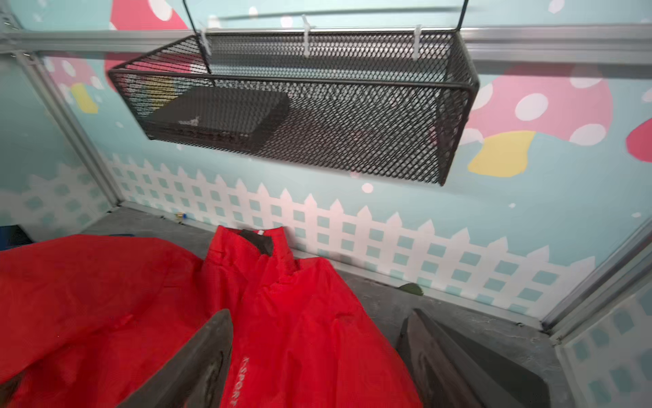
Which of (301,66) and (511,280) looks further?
(511,280)

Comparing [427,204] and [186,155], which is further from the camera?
[186,155]

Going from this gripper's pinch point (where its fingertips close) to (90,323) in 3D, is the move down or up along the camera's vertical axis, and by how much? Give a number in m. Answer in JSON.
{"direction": "down", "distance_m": 0.081}

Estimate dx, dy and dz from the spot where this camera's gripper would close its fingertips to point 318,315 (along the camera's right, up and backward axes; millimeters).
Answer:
(-5, -130, -283)

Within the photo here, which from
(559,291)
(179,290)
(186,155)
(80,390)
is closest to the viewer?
(80,390)

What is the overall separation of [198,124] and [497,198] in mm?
457

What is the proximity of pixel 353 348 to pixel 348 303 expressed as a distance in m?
0.067

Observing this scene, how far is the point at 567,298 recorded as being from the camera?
16.33 inches

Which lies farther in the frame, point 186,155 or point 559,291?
point 186,155

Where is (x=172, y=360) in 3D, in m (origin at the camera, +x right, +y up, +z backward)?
(-0.041, -0.042, -0.063)

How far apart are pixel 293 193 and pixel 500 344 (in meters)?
0.484

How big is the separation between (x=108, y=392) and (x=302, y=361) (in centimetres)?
22.8

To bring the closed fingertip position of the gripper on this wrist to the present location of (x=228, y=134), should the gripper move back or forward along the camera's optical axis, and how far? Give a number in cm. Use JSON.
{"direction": "forward", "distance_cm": 16.6}

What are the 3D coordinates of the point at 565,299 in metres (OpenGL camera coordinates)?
(0.450, -0.175, -0.418)

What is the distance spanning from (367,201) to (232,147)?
284mm

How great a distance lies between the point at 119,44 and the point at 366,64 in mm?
454

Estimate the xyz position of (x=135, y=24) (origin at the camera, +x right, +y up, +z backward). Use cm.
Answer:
(-34.2, 29.7, -42.0)

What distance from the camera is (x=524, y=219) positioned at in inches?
14.93

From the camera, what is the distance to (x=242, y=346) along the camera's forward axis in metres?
0.384

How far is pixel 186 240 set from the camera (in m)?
0.605

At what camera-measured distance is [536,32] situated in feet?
0.806

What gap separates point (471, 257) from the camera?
451 millimetres

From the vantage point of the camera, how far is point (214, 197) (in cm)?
61.1

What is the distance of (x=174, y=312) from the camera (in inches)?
12.94

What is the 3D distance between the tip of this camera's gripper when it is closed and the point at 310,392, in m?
0.302

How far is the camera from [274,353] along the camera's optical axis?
37.8 centimetres

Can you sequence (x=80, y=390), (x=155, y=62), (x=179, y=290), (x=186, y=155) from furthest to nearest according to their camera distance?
(x=186, y=155) > (x=179, y=290) > (x=155, y=62) > (x=80, y=390)
